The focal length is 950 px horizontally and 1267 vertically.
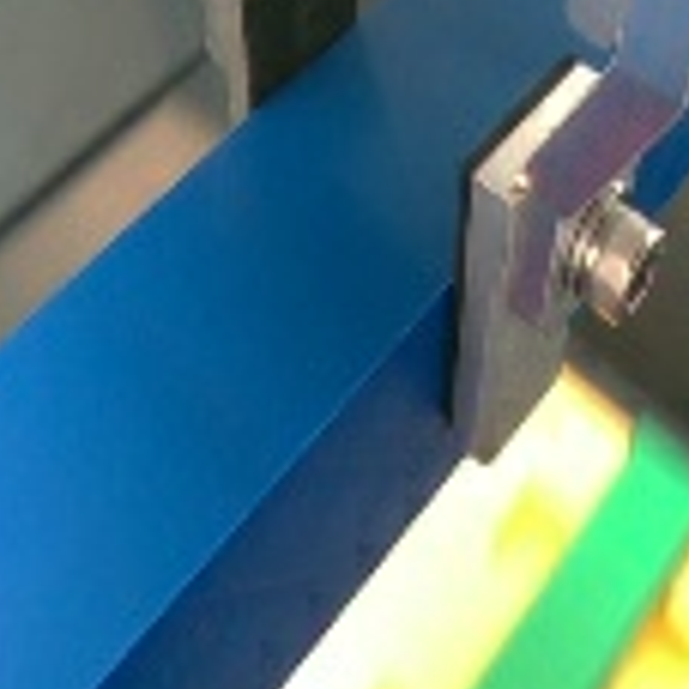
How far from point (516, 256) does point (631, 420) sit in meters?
0.422

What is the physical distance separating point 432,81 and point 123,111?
51.4 cm

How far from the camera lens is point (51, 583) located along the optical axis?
0.313 feet

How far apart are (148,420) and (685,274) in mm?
402

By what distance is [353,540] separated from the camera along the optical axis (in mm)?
126

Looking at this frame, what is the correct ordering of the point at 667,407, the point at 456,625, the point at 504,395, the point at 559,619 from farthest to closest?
the point at 667,407, the point at 456,625, the point at 559,619, the point at 504,395

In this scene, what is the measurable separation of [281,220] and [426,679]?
0.920 feet

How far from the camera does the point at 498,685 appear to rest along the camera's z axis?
0.346 metres

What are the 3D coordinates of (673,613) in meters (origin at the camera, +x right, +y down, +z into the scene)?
(0.139, 0.085, 0.389)

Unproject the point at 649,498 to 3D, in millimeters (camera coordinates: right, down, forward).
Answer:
(126, 48, 387)

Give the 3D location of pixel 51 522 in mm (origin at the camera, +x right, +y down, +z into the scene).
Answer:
(-31, 14, 99)

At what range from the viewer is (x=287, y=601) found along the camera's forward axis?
11.6 cm

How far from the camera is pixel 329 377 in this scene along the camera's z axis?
0.110 m

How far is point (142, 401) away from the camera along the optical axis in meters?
0.108

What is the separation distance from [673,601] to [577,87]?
12.48 inches

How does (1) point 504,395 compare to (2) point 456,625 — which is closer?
(1) point 504,395

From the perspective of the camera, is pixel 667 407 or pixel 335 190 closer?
pixel 335 190

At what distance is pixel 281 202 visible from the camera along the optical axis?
127mm

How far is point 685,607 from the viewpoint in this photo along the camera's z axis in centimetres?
39.1

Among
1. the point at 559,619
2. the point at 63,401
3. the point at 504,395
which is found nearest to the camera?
the point at 63,401

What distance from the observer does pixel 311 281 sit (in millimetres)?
119

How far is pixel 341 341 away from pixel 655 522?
0.301m

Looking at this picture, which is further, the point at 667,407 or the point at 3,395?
the point at 667,407
